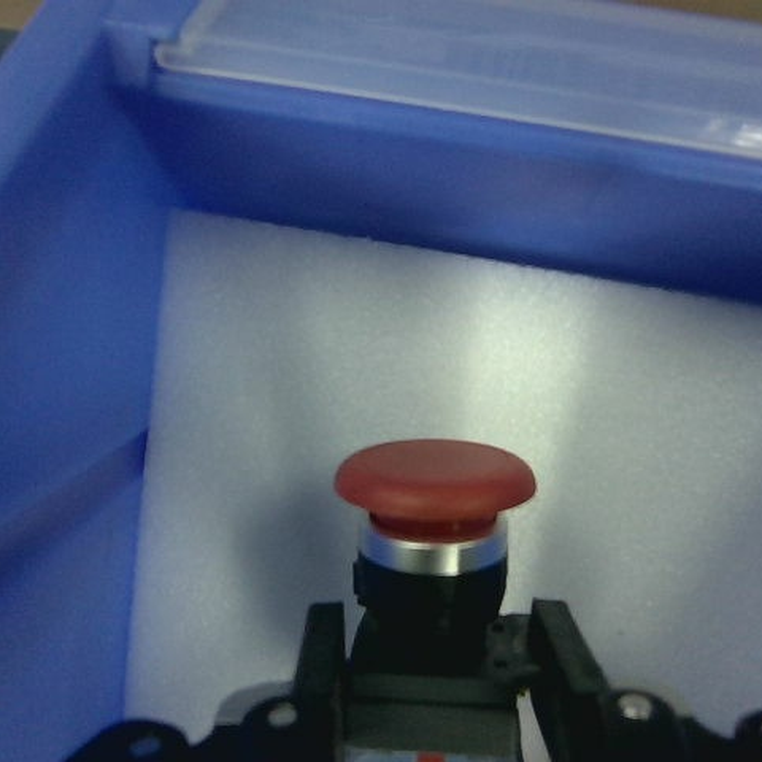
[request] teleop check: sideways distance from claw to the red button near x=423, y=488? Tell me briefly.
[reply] Just about 4 millimeters to the left.
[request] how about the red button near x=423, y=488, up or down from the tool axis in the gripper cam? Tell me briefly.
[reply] Up in the wrist-cam view.
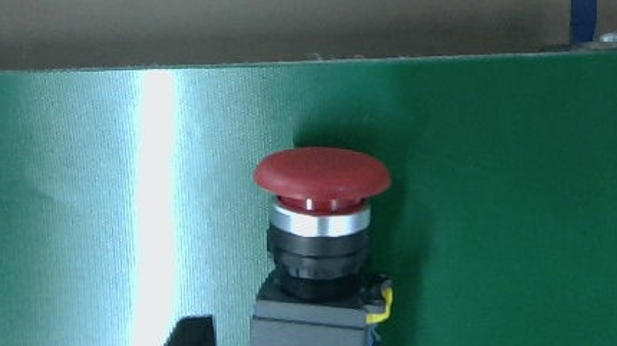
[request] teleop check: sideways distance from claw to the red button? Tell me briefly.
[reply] Just about 27 millimeters to the left.
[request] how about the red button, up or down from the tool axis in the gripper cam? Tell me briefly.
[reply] Up in the wrist-cam view.
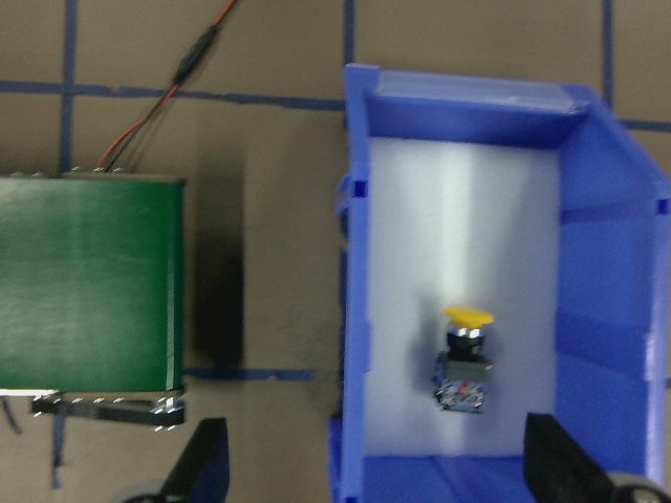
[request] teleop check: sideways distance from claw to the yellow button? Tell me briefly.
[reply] Just about 85 millimeters to the right.
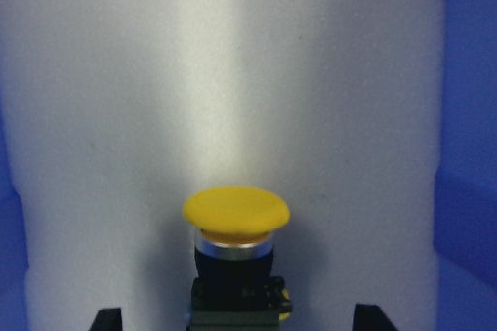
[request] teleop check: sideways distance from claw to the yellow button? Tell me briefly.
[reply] Just about 3 millimeters to the right.
